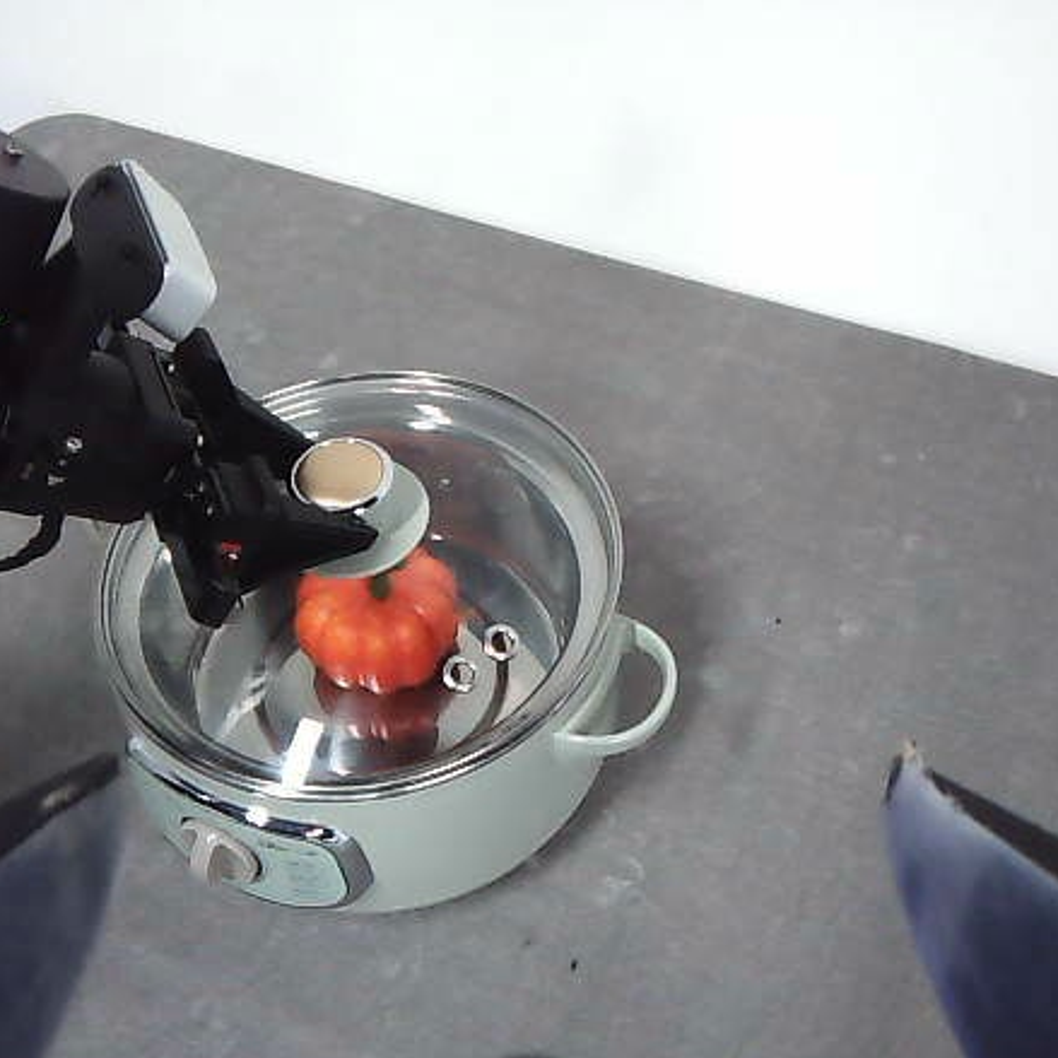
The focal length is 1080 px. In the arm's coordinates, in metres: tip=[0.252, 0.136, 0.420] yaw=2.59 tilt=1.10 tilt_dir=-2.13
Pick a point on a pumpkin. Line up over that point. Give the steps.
Pumpkin: at (379, 618)
Spot straight below the gripper: below the picture
Offset right in the picture ≈ -0.054 m
Offset up in the picture ≈ 0.260 m
Picture right, in the arm's axes = (cos(yaw), sin(yaw)) = (cos(2.59), sin(2.59)) = (-0.852, 0.524)
Picture up, in the arm's axes = (-sin(yaw), cos(yaw)) = (-0.524, -0.852)
Move = offset right × picture right + offset up × picture up = -0.054 × (-0.852, 0.524) + 0.260 × (-0.524, -0.852) = (-0.090, -0.250) m
Goal = tip + move = (0.252, 0.136) + (-0.090, -0.250) = (0.162, -0.114) m
Distance to move = √((-0.090)² + (-0.250)²) = 0.266 m
Lined up before moving (within 0.02 m)? 0.266 ≥ 0.02, so no
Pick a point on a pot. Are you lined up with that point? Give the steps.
Pot: at (444, 832)
Spot straight below the gripper: below the picture
Offset right in the picture ≈ -0.019 m
Offset up in the picture ≈ 0.159 m
Picture right, in the arm's axes = (cos(yaw), sin(yaw)) = (cos(2.59), sin(2.59)) = (-0.852, 0.524)
Picture up, in the arm's axes = (-sin(yaw), cos(yaw)) = (-0.524, -0.852)
Move = offset right × picture right + offset up × picture up = -0.019 × (-0.852, 0.524) + 0.159 × (-0.524, -0.852) = (-0.067, -0.145) m
Goal = tip + move = (0.252, 0.136) + (-0.067, -0.145) = (0.185, -0.009) m
Distance to move = √((-0.067)² + (-0.145)²) = 0.160 m
Lined up (within 0.02 m)? 0.160 ≥ 0.02, so no
